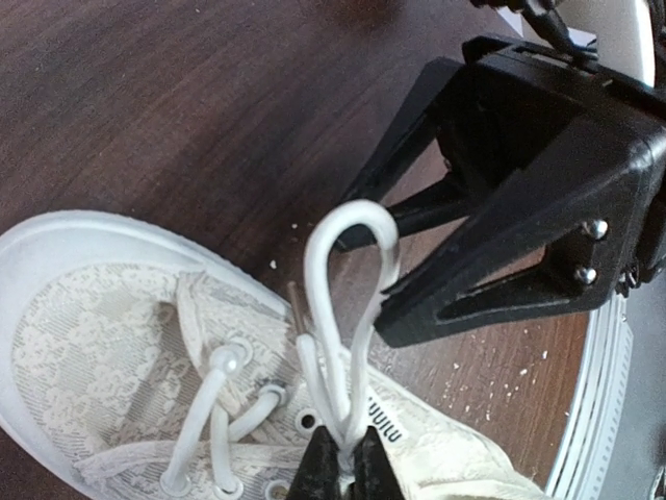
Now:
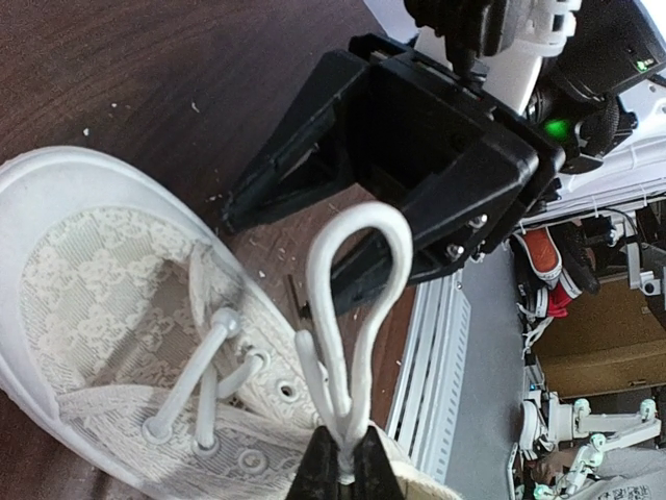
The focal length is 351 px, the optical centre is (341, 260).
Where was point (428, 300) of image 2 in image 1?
[596, 340]
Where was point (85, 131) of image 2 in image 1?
[276, 261]
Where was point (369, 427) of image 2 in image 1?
on the gripper
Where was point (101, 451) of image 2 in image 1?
out of view
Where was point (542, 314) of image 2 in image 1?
out of view
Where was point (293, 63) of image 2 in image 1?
hidden
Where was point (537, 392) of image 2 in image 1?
out of view
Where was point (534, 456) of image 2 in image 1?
out of view
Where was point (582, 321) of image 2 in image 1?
out of view
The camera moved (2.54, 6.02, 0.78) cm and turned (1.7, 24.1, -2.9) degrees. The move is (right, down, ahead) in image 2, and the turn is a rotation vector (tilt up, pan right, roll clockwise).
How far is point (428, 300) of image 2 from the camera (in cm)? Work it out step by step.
Match in image 1: (596, 340)
Lens distortion: too large to triangulate
Depth by eye ≈ 35.2 cm
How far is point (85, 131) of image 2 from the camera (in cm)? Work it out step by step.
Match in image 1: (276, 261)
Lens distortion: too large to triangulate
Depth by eye ≈ 12.3 cm
